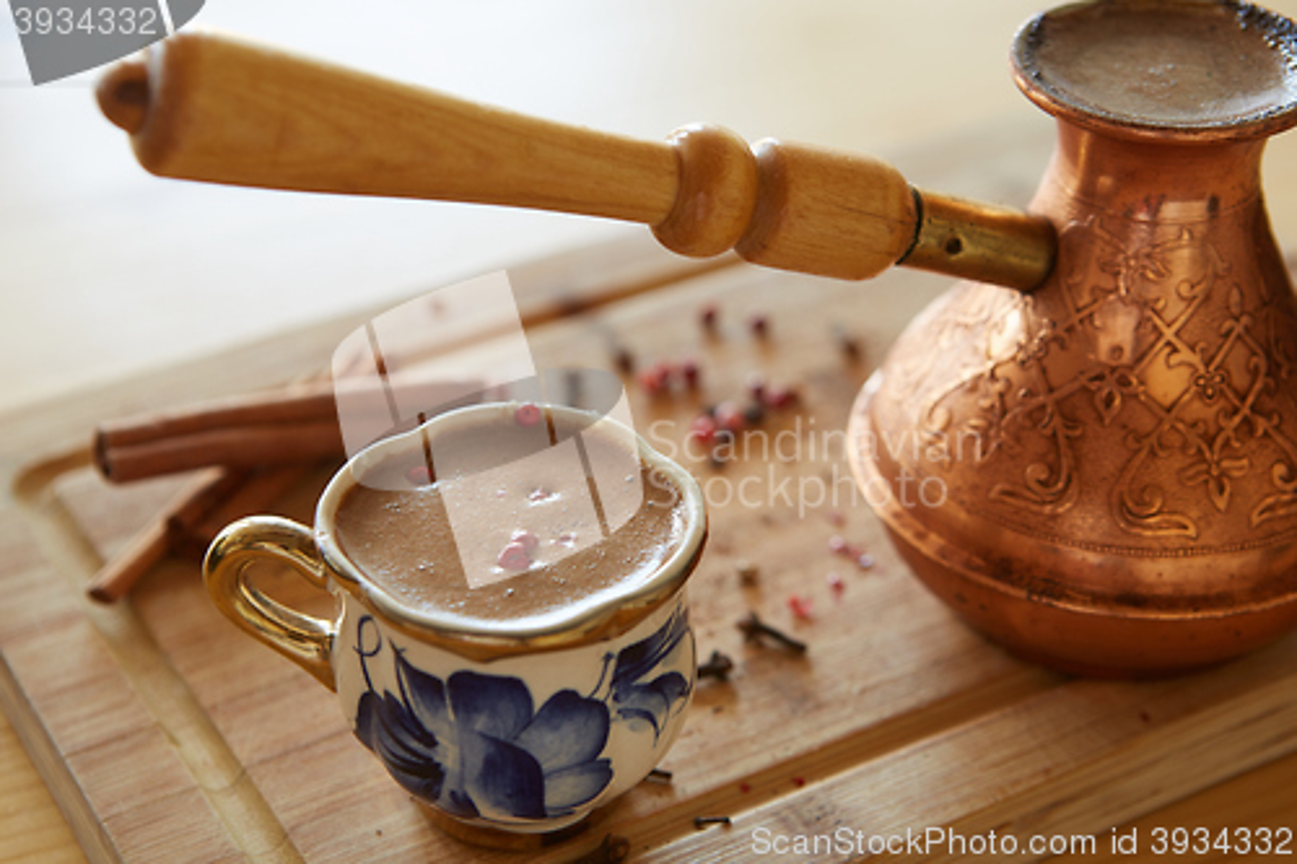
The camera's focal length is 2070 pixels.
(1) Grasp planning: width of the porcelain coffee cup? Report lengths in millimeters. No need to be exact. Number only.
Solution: 73
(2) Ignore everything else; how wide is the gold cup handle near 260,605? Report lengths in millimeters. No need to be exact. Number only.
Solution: 20
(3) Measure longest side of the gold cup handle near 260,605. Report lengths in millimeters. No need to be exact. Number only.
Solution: 34
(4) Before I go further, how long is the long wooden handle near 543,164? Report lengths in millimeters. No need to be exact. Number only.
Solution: 155
